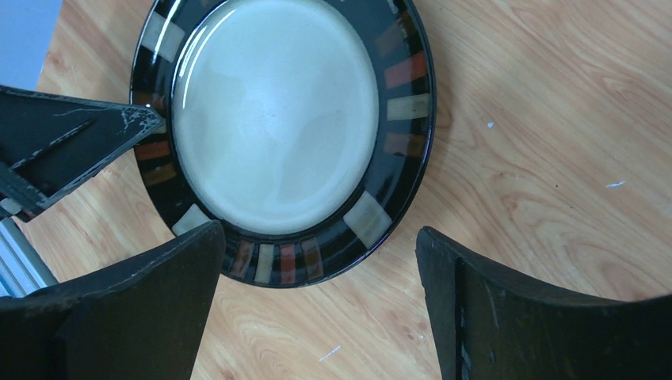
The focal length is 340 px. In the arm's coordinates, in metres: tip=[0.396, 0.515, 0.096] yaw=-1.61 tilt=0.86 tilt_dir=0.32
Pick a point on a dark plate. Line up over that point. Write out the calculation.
Dark plate: at (311, 255)
Where the gripper would land: (358, 211)
Offset right in the picture ≈ -0.031 m
Offset up in the picture ≈ -0.030 m
Picture right, in the arm's axes = (cos(yaw), sin(yaw)) = (cos(-1.61), sin(-1.61)) = (-0.039, -0.999)
Picture up, in the arm's axes = (-sin(yaw), cos(yaw)) = (0.999, -0.039)
Move = offset right * picture right + offset up * picture up = -0.031 * (-0.039, -0.999) + (-0.030) * (0.999, -0.039) = (-0.029, 0.032) m
Goal = tip + move = (0.396, 0.515) + (-0.029, 0.032) = (0.367, 0.547) m
Length of the move = sqrt((-0.029)^2 + 0.032^2) = 0.043 m
Lined up already (within 0.02 m)? 0.043 >= 0.02, so no
